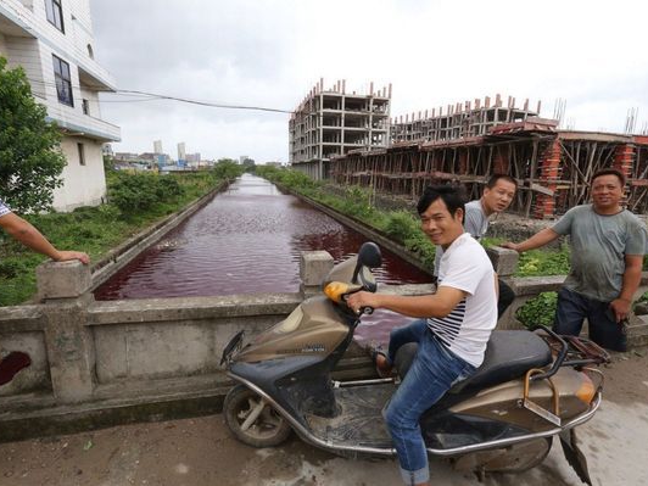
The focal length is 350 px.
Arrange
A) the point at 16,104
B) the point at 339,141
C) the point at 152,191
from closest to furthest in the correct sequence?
1. the point at 16,104
2. the point at 152,191
3. the point at 339,141

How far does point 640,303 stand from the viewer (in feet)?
17.0

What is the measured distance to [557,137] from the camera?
13.0m

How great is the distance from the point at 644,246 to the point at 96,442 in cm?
468

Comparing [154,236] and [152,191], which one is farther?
[152,191]

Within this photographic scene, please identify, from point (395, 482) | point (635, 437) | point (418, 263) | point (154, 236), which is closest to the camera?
point (395, 482)

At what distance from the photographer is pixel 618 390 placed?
11.2 feet

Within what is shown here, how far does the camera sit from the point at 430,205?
76.4 inches

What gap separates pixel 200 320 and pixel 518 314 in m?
3.93

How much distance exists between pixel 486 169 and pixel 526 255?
882cm

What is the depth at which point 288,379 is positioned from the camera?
2.30 metres

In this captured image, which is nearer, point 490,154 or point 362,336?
point 362,336

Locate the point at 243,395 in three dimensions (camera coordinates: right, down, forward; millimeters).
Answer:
(-585, 1102, 2578)

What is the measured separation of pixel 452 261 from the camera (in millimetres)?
1871

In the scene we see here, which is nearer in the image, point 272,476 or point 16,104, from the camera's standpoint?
point 272,476

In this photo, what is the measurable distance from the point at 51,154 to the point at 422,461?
8376 mm

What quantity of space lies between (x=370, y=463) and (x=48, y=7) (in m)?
21.3

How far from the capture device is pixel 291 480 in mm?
2379

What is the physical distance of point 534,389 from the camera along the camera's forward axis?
2142mm

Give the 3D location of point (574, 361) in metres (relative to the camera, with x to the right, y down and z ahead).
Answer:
(1.57, 0.74, 2.20)

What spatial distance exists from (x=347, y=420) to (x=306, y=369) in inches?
20.8

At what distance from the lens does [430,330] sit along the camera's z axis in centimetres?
217

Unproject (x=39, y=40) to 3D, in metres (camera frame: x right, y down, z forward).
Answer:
(-11.26, -8.02, 14.21)
